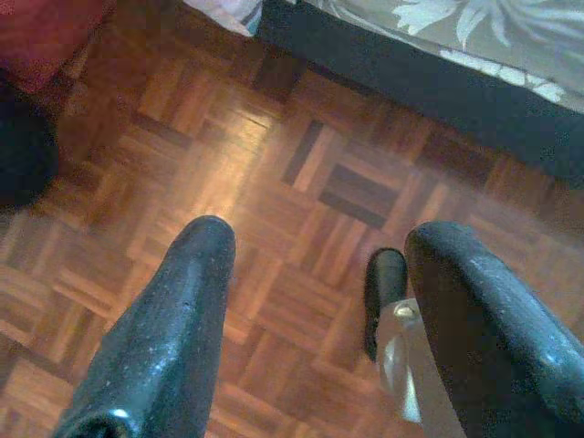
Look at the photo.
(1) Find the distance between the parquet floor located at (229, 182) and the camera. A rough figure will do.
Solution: That's 67cm.
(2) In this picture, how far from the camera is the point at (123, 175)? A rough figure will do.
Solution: It's about 68cm away.
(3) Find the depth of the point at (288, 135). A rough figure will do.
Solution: Estimated at 67cm.
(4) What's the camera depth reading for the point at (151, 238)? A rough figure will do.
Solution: Maybe 68cm.
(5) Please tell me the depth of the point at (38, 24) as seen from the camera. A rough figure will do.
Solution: Roughly 59cm.
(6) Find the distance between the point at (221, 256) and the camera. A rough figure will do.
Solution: Looks like 8cm.
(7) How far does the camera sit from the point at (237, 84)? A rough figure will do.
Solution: Estimated at 67cm.
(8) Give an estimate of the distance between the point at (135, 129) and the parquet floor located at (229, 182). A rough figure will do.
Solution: ~20cm
